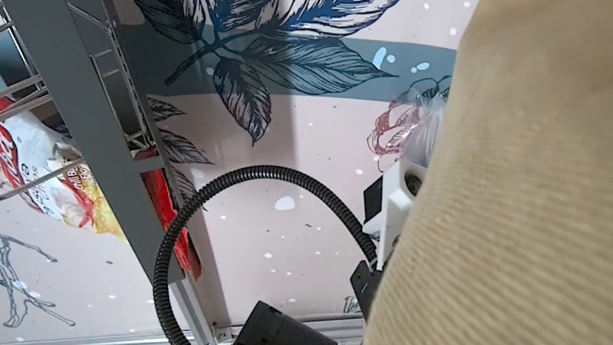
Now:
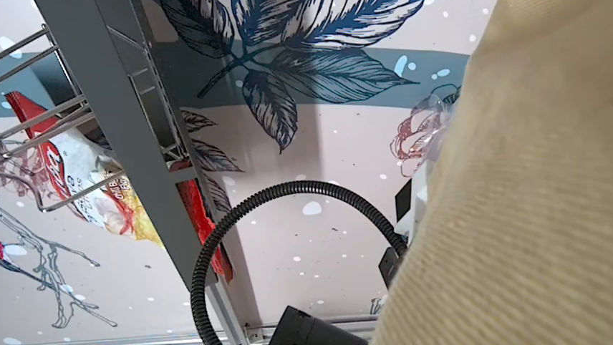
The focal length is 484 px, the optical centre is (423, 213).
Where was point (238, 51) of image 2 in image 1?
[210, 36]
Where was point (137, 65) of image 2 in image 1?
[100, 45]
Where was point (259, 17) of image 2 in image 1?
[232, 2]
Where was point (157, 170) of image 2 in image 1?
[120, 160]
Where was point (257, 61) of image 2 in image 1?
[229, 48]
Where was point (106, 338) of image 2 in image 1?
[63, 337]
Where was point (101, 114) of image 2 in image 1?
[59, 98]
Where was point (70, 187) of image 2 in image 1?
[24, 175]
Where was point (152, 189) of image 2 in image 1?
[115, 179]
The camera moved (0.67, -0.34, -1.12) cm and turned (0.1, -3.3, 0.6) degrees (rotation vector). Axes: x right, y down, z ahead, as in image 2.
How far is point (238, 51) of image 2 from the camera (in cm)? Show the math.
In image 1: (210, 36)
Lens distortion: small, but non-square pixels can throw off triangulation
Estimated depth ≈ 58.7 cm
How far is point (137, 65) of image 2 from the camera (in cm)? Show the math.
In image 1: (100, 45)
Lens distortion: small, but non-square pixels can throw off triangulation
Estimated depth ≈ 39.9 cm
